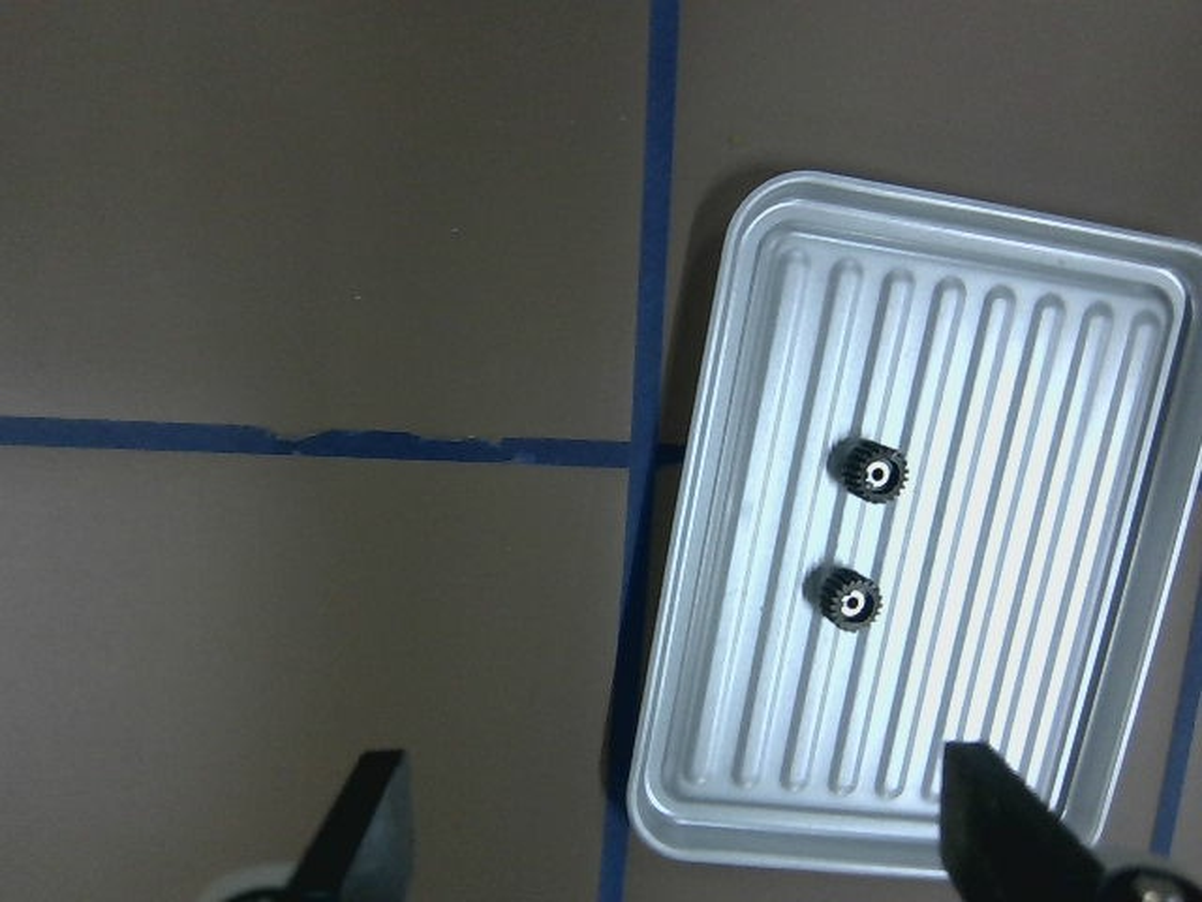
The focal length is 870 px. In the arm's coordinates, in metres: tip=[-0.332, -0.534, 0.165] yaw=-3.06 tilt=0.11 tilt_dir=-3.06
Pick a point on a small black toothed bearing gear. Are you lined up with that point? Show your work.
Small black toothed bearing gear: pixel (853, 606)
Going straight down, the gripper lands at: (589, 558)
Error right in the image ≈ 0.099 m
Error up in the image ≈ -0.022 m
Image right, in the arm's axes = (cos(yaw), sin(yaw)) = (cos(-3.06), sin(-3.06)) = (-0.997, -0.082)
Image up, in the arm's axes = (-sin(yaw), cos(yaw)) = (0.082, -0.997)
Move = error right × image right + error up × image up = 0.099 × (-0.997, -0.082) + (-0.022) × (0.082, -0.997) = (-0.101, 0.014) m
Goal = tip + move = (-0.332, -0.534) + (-0.101, 0.014) = (-0.433, -0.520) m
Length of the move = √((-0.101)² + 0.014²) = 0.102 m
Lined up (within 0.02 m)? 0.102 ≥ 0.02, so no
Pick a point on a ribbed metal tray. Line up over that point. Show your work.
Ribbed metal tray: pixel (1007, 346)
Going straight down, the gripper lands at: (589, 558)
Error right in the image ≈ 0.159 m
Error up in the image ≈ 0.074 m
Image right, in the arm's axes = (cos(yaw), sin(yaw)) = (cos(-3.06), sin(-3.06)) = (-0.997, -0.082)
Image up, in the arm's axes = (-sin(yaw), cos(yaw)) = (0.082, -0.997)
Move = error right × image right + error up × image up = 0.159 × (-0.997, -0.082) + 0.074 × (0.082, -0.997) = (-0.152, -0.087) m
Goal = tip + move = (-0.332, -0.534) + (-0.152, -0.087) = (-0.484, -0.621) m
Length of the move = √((-0.152)² + (-0.087)²) = 0.175 m
Lined up before moving (within 0.02 m)? 0.175 ≥ 0.02, so no
